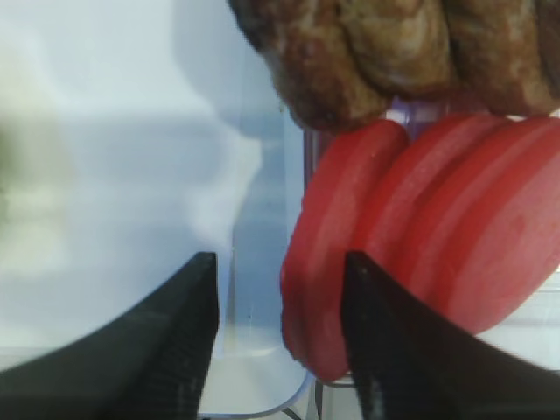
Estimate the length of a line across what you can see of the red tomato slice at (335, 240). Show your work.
Actual size: about 6.5 cm
Endpoints: (303, 362), (365, 128)
Size in the image = sqrt((365 - 303)^2 + (362 - 128)^2) = 242 px
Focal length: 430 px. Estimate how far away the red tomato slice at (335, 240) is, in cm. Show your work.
Distance from the camera = focal length * actual size / size in the image = 430 * 6.5 / 242 = 11.5 cm
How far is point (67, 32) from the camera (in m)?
0.15
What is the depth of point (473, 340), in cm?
7.4
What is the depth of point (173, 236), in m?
0.18
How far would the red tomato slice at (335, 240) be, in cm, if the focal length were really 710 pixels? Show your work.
Distance from the camera = focal length * actual size / size in the image = 710 * 6.5 / 242 = 19.1 cm
